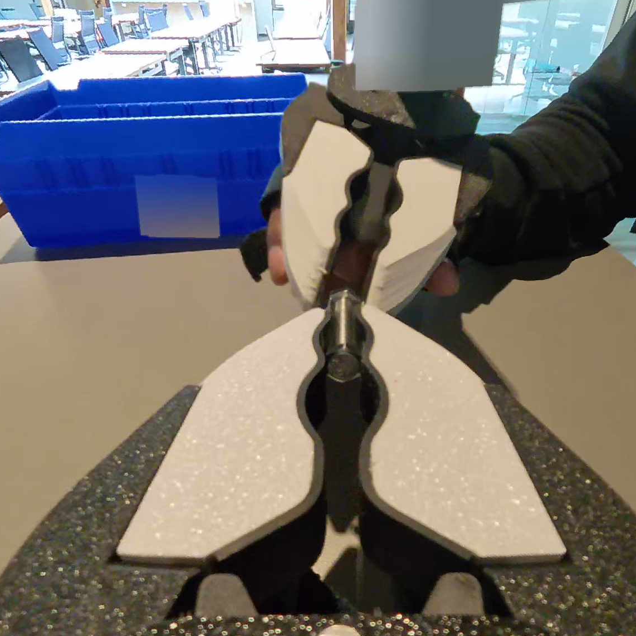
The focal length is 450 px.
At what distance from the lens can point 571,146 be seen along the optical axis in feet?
1.16

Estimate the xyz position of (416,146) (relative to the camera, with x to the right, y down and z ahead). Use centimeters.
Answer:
(4.6, -7.5, 20.4)

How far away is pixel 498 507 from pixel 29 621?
66mm

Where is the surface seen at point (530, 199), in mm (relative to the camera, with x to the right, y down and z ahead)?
(167, -90, 347)

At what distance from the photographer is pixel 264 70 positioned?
162.42 inches

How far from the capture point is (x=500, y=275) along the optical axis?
361 mm

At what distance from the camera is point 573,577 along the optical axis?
2.25 inches

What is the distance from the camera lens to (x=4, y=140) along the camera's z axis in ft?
1.18

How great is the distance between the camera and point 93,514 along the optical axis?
0.07 m

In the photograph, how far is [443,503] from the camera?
0.225 feet

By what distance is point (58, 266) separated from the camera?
390mm

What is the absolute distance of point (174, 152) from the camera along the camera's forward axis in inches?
14.85

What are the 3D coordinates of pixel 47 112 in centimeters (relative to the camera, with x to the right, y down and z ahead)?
(-28.0, -21.1, 50.9)
